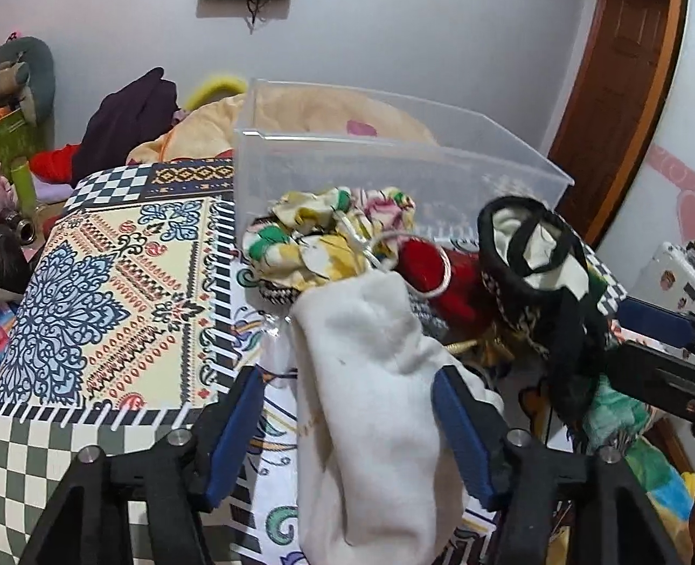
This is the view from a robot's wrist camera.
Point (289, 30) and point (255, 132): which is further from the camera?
Point (289, 30).
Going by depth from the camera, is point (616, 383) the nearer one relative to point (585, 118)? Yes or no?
Yes.
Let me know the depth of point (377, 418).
8.9 centimeters.
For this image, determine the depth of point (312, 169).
17.8 centimeters.
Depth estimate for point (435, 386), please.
10.1 centimeters.
